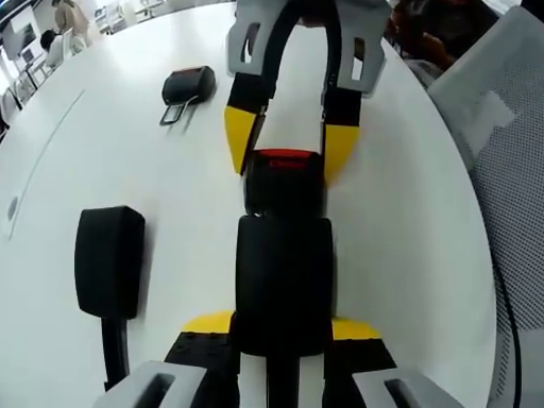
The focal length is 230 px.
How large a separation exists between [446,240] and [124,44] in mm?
695

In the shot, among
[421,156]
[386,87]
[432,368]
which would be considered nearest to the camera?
[432,368]

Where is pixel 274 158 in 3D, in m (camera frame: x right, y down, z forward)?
(0.002, -0.029, 0.142)

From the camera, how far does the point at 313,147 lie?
17.7 cm

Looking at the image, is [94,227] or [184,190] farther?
[184,190]

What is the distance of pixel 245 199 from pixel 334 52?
0.357 feet

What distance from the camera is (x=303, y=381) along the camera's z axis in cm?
10.1

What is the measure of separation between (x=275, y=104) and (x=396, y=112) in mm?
131

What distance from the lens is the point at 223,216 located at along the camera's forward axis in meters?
0.15

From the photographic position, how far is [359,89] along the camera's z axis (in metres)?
0.12

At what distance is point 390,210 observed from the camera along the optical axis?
150 millimetres

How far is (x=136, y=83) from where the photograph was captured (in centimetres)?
24.4

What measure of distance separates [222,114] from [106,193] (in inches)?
5.14

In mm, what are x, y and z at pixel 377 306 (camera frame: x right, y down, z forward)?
(67, 65, 121)

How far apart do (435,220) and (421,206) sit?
0.056 feet

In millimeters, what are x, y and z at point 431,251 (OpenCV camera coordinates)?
(120, 35, 135)

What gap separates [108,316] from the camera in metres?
0.10

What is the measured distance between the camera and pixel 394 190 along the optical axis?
0.16 metres

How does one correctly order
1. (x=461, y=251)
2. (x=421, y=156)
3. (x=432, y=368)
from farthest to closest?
(x=421, y=156) > (x=461, y=251) > (x=432, y=368)

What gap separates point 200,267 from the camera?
0.442 feet

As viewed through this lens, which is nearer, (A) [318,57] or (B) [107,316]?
(B) [107,316]

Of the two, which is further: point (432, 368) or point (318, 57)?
point (318, 57)

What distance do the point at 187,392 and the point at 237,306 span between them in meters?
0.06
